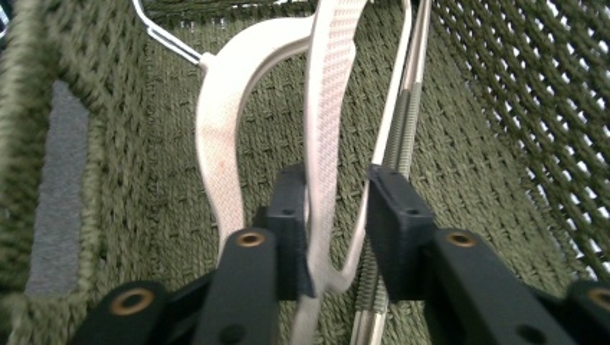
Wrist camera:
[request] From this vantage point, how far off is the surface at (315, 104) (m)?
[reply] 0.081 m
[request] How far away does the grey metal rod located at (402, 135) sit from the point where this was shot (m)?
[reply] 0.226 m
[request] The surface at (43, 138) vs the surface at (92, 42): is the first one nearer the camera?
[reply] Yes
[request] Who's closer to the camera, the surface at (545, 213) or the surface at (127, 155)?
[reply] The surface at (127, 155)
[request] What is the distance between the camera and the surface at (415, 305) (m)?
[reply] 0.177 m
